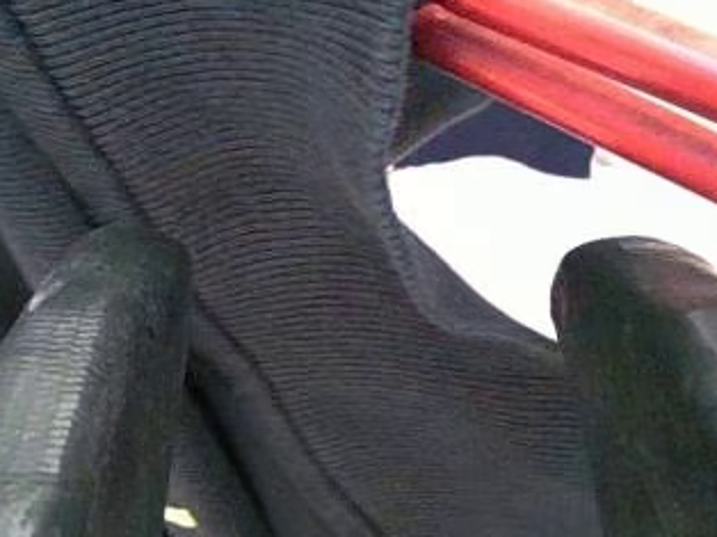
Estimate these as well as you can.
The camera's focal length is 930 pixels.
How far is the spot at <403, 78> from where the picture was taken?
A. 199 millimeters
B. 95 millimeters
B
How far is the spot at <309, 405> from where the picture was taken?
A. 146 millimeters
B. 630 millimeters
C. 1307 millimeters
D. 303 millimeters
A
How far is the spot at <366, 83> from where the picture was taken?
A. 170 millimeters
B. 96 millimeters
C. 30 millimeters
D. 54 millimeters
B
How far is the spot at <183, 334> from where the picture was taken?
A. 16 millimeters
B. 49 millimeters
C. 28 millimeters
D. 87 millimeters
D
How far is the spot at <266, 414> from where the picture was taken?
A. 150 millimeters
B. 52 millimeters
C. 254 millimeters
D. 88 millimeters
A
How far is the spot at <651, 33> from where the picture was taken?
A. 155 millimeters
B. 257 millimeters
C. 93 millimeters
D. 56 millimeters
C
